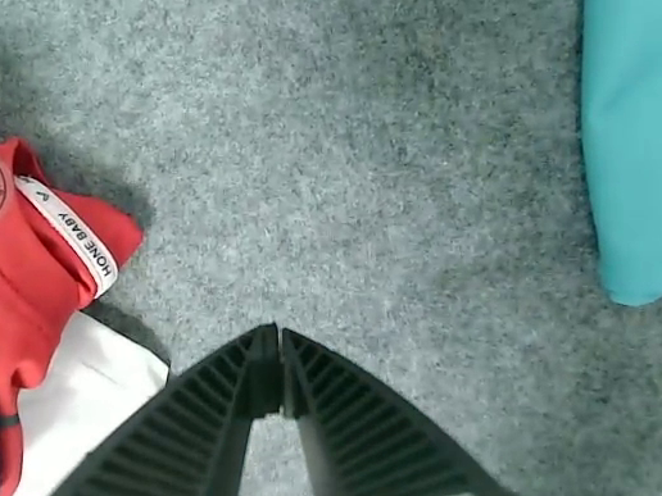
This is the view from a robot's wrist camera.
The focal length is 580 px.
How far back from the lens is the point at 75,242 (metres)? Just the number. 0.19
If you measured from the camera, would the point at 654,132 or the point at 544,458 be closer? point at 654,132
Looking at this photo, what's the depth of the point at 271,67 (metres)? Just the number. 0.21
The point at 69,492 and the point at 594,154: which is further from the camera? point at 594,154
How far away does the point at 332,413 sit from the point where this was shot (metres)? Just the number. 0.10
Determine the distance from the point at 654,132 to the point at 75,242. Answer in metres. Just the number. 0.20
